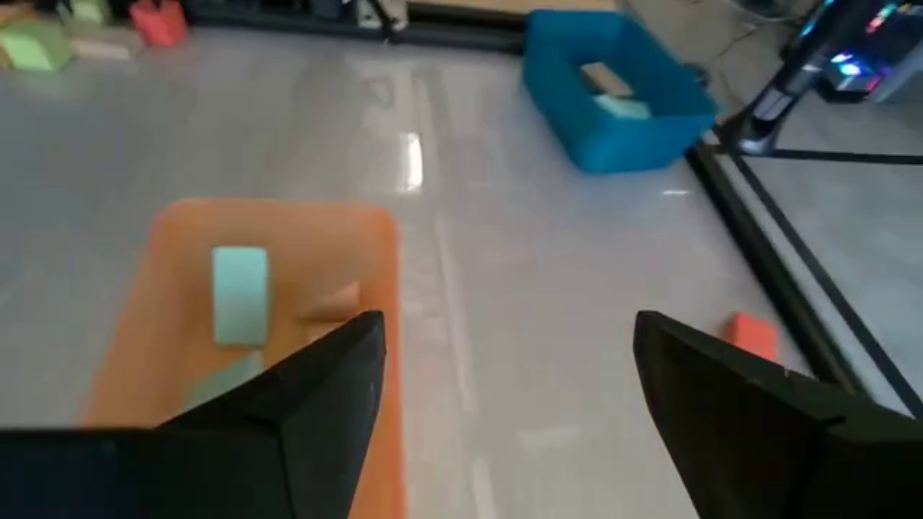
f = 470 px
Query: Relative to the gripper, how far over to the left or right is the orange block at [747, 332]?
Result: Right by 19.5cm.
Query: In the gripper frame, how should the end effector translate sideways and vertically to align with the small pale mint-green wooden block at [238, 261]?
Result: Left by 13.8cm; down by 4.0cm.
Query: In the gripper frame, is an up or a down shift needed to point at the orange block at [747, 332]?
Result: Down.
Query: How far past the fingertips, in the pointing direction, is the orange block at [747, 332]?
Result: 19.8cm.
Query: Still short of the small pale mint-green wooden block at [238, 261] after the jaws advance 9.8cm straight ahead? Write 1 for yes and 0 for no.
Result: 1
